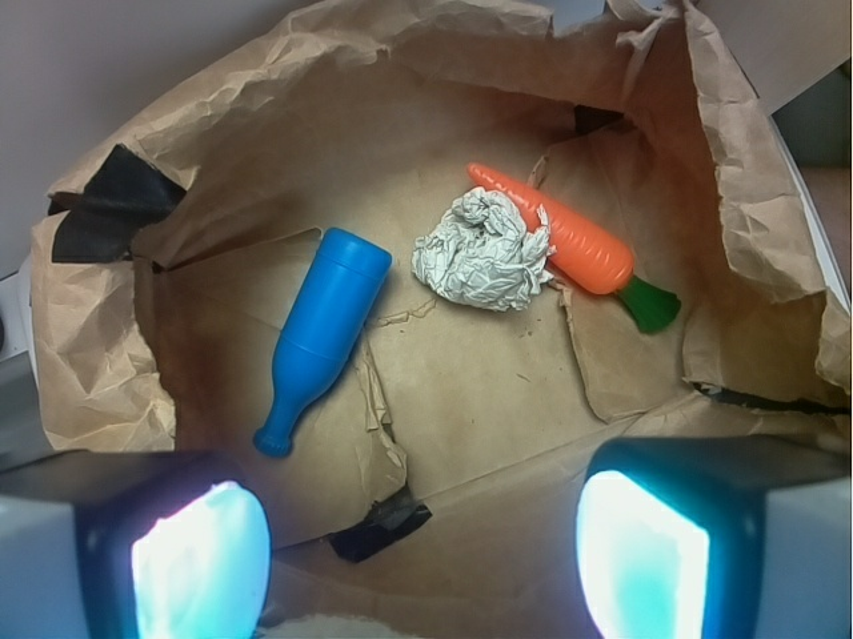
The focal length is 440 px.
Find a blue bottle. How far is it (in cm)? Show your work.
Position in the image: (348, 272)
Opposite edges: (266, 454), (362, 240)
Size in pixels = √((362 - 266)² + (454 - 240)²) = 235 px
Real size ≈ 11.4 cm
Depth = focal length · real size / size in pixels = 440 · 11.4 / 235 = 21.3 cm
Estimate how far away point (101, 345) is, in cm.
12.5
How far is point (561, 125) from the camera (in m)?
0.232
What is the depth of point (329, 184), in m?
0.227
